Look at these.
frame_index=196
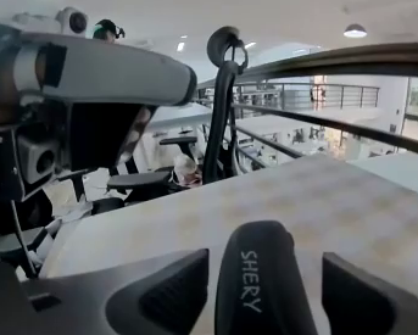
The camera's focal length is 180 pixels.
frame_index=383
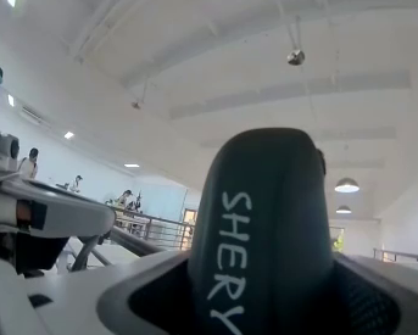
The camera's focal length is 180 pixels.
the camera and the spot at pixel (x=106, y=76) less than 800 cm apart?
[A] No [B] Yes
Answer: B
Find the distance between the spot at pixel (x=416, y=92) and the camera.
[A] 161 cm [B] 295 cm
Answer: A
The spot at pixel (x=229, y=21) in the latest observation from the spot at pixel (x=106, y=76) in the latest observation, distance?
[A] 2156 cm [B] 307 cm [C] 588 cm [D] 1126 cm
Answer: B
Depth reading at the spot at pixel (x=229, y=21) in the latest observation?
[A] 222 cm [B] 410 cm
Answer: A
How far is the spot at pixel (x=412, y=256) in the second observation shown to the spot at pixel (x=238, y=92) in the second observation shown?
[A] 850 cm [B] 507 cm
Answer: B
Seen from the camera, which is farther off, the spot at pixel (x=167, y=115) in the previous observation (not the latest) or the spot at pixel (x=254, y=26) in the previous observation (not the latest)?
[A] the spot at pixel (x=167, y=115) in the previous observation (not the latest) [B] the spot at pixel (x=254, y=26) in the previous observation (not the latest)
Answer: B
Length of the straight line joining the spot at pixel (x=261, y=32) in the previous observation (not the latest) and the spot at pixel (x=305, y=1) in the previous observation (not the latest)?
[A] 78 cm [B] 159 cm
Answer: B
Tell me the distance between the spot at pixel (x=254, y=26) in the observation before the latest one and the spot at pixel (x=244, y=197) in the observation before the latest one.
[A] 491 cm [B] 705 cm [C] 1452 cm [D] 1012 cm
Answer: A
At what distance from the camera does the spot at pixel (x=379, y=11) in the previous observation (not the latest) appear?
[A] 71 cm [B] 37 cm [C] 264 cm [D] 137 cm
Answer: C
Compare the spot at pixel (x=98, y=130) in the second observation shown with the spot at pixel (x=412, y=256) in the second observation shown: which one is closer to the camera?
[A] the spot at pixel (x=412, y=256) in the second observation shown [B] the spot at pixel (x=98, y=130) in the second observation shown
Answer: A
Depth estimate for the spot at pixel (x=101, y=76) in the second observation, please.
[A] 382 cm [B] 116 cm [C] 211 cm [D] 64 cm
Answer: A
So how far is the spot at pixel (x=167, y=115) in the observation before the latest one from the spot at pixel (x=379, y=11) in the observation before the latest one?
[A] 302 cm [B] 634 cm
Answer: B
